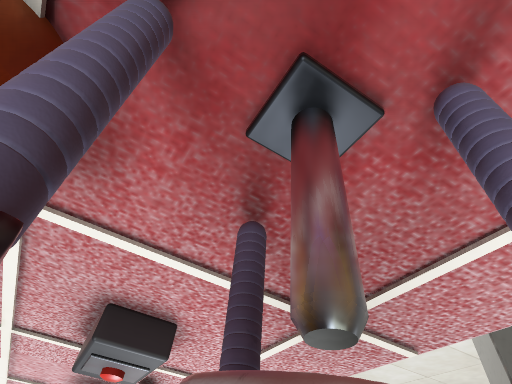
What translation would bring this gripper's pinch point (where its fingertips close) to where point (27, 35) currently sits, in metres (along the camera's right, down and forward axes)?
(-0.091, -0.027, -0.033)

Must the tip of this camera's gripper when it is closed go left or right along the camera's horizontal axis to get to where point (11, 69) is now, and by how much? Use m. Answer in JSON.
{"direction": "left", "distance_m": 0.088}

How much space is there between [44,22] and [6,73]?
37 mm

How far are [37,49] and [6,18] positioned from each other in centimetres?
1.1

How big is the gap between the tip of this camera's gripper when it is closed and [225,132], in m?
0.029

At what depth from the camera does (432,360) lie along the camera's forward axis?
89.57 inches

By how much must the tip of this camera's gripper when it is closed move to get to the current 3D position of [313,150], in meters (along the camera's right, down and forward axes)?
(0.007, 0.012, -0.032)

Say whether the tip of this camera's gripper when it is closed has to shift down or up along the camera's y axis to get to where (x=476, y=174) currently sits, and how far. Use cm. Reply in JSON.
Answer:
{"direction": "down", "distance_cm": 2.2}

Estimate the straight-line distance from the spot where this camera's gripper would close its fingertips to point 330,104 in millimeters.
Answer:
23

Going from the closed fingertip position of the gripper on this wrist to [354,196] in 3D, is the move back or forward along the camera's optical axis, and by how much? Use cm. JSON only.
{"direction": "forward", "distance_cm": 3.0}

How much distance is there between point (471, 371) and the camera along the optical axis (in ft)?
7.730

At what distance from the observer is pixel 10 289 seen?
273 mm

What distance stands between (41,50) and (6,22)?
0.040 feet

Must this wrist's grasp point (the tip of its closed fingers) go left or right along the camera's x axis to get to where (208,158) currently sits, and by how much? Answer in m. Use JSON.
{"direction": "left", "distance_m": 0.038}

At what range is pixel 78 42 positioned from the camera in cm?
6.6

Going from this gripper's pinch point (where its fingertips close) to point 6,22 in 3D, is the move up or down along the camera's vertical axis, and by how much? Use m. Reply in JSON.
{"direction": "up", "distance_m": 0.028}

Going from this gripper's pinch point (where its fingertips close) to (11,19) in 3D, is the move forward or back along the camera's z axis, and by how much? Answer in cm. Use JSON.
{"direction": "back", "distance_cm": 3.7}

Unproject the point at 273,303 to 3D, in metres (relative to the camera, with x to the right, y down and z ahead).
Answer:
(0.014, 0.090, 0.249)

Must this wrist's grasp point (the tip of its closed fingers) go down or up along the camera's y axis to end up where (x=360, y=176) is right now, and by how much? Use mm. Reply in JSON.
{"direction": "down", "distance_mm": 19}

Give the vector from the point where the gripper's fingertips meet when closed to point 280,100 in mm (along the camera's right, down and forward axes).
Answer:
(-3, -11, -11)
